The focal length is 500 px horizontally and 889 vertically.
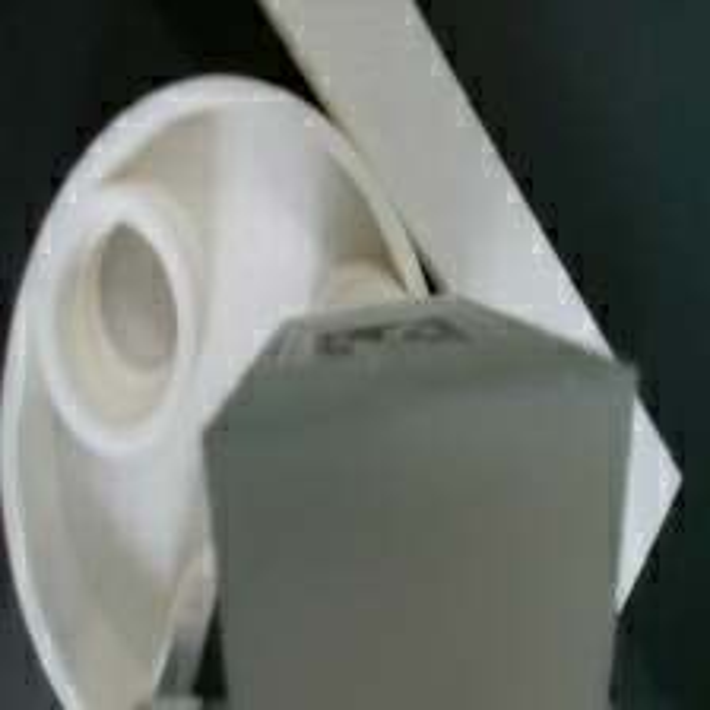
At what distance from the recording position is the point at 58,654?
11.6 cm

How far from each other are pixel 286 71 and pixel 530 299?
6.9 cm

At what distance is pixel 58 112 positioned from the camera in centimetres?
12.4

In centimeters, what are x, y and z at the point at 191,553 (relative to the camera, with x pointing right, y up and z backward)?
(-4.6, -3.1, -13.7)

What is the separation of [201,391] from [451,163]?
7.1cm

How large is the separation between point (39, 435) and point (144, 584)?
0.035 m

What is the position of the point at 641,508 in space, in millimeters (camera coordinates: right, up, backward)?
(75, -24, -134)

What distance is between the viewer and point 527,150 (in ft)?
0.471

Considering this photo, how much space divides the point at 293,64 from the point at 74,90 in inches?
2.11

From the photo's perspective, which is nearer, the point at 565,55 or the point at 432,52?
the point at 432,52

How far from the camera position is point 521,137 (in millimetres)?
143

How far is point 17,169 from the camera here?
0.124 metres

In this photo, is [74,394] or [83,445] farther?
[83,445]

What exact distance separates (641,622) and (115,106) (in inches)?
7.36

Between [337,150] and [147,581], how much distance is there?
84 mm

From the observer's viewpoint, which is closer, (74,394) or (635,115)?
(74,394)

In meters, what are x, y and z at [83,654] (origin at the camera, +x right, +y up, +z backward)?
(-0.068, -0.042, -0.123)

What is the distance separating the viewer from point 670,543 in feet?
0.560

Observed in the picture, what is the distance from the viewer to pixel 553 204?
147 millimetres

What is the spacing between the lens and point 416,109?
108 mm

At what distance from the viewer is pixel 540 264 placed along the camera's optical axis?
0.118m
